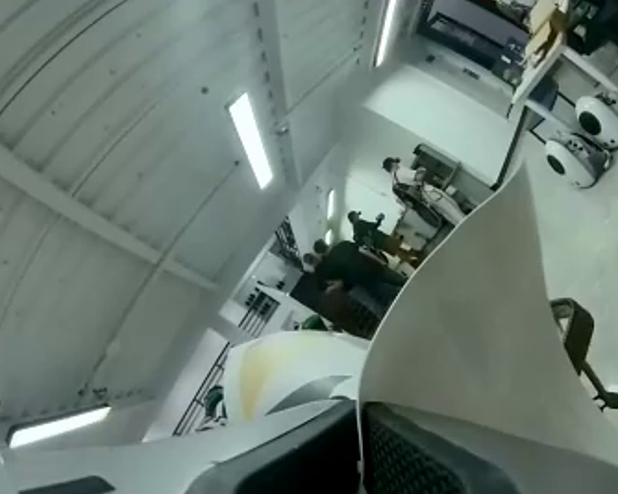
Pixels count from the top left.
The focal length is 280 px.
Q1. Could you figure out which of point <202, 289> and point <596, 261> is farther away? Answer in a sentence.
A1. Out of point <202, 289> and point <596, 261>, the one further from the camera is point <202, 289>.

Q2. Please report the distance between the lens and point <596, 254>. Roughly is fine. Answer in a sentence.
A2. Looking through the camera, point <596, 254> is about 1.1 m away.

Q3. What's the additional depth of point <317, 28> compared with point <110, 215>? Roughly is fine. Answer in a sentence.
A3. From the viewpoint, point <317, 28> is farther than point <110, 215> by approximately 0.7 m.

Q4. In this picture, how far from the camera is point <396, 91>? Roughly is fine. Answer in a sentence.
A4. The z-distance from the camera to point <396, 91> is 4.1 m.

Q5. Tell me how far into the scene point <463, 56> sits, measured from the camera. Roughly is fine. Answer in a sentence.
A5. In camera coordinates, point <463, 56> has a depth of 4.4 m.

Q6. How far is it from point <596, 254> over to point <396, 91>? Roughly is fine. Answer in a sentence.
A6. Measured in 3D, the distance from point <596, 254> to point <396, 91> is 4.0 m.

